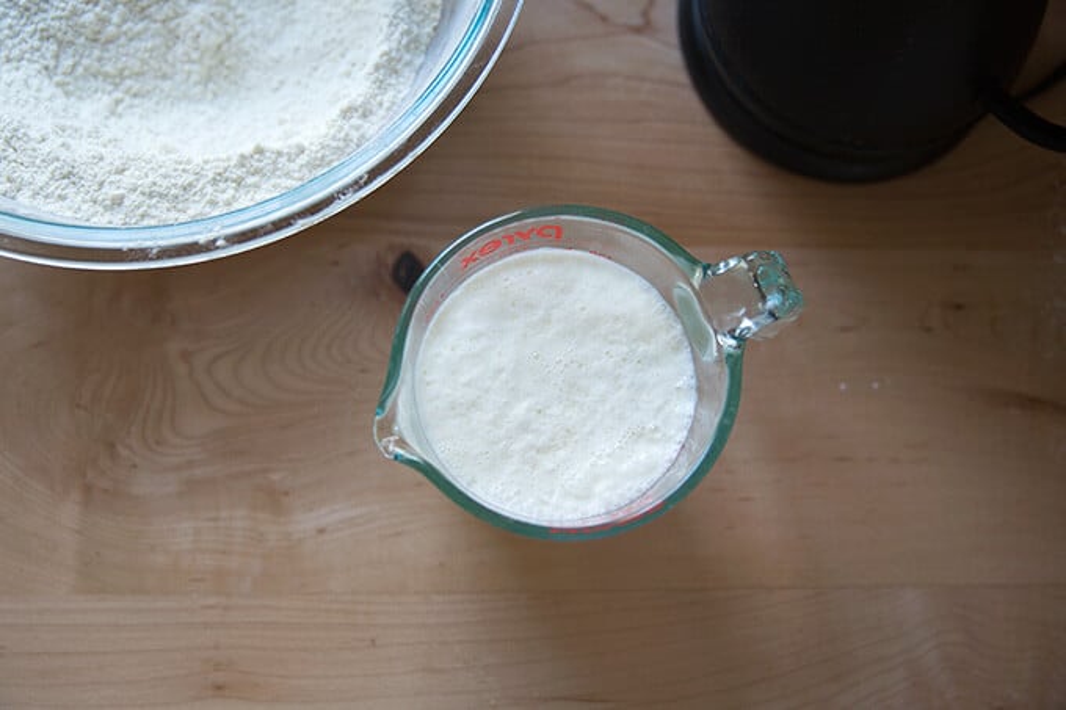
What distance separates the pyrex measuring cup at (674, 278) from the camera?

46 centimetres from the camera.

I'd like to know the distance between the white liquid in measuring cup at (554, 386) and the pyrex measuring cup at (674, 278).

Roughly 6 centimetres in a straight line.

how far away is pixel (942, 525) from the camera in this shot

50 centimetres from the camera.

How far off is pixel (441, 25) from pixel (417, 511)?

approx 18 centimetres

What is the depth value of the white liquid in measuring cup at (554, 386)?

The white liquid in measuring cup at (554, 386) sits about 45 centimetres away.

Find the depth of pixel (195, 119).

That's 48 centimetres.

camera to pixel (441, 25) distance pls

Estimated at 48 centimetres.

How far does pixel (417, 511) lie from the point of view of this shot?

Depth: 48 centimetres.

